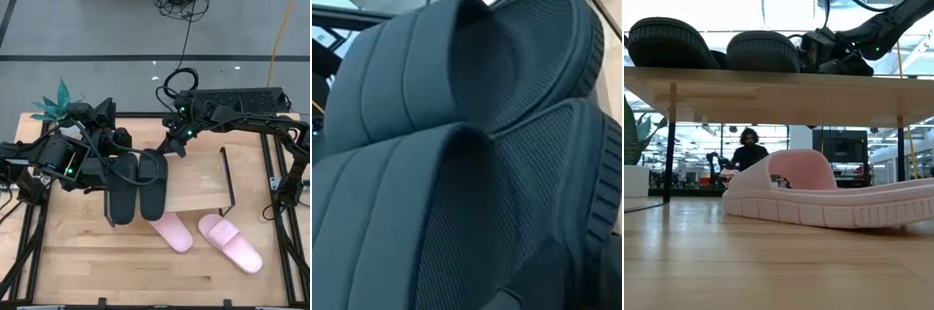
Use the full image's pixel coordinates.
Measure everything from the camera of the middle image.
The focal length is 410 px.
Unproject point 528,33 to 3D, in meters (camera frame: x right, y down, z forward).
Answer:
(0.026, -0.051, 0.174)

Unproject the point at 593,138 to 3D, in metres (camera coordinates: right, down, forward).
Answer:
(0.037, -0.005, 0.118)

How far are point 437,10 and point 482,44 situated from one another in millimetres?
24

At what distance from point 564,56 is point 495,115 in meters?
0.034

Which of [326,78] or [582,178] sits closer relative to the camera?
[582,178]

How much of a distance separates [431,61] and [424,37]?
0.056 ft

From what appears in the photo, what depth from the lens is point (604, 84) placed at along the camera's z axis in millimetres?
385

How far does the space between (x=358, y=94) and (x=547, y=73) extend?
0.275 ft

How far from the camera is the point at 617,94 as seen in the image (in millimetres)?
367

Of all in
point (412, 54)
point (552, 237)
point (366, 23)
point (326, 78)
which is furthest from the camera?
point (326, 78)

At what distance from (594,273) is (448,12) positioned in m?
0.131

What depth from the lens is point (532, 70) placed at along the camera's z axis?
160 mm

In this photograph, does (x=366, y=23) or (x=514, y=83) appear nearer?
(x=514, y=83)

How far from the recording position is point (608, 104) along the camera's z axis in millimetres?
369

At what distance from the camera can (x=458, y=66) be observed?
17.6cm

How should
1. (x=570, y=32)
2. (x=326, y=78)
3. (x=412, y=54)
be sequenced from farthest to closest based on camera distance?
(x=326, y=78) → (x=412, y=54) → (x=570, y=32)

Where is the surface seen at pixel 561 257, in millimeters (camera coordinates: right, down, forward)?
(21, 22, 87)

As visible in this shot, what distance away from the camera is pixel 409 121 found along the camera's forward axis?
6.70 inches

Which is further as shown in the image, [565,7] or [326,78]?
[326,78]

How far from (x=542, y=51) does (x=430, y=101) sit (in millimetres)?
48

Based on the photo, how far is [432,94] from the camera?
165mm

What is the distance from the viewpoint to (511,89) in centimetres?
16.3

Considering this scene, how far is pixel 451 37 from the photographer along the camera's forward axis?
0.570ft
